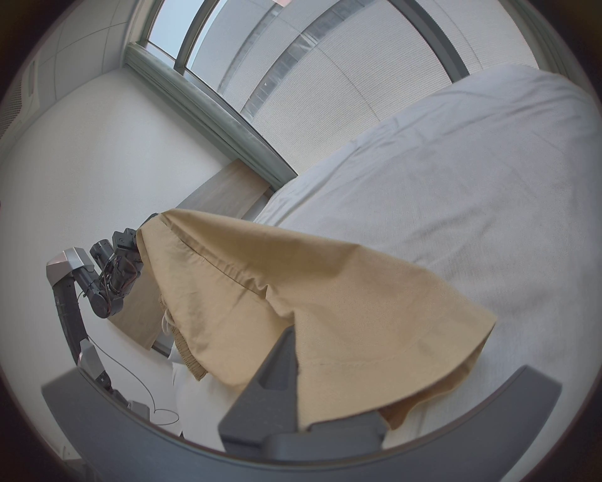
<question>Is the camera more than 800mm away from point column 361, row 205?</question>
<answer>No</answer>
<question>is point column 435, row 163 nearer to camera compared to point column 210, row 177</question>
<answer>Yes</answer>
<question>What depth would a depth sensor at the camera report for point column 204, row 157?</question>
<answer>Approximately 1168mm.</answer>
<question>Has point column 409, row 185 got more than 100mm of space between it and the camera?</question>
<answer>Yes</answer>
<question>In this picture, how far from the camera is point column 209, row 121?</question>
<answer>Maybe 1035mm.</answer>
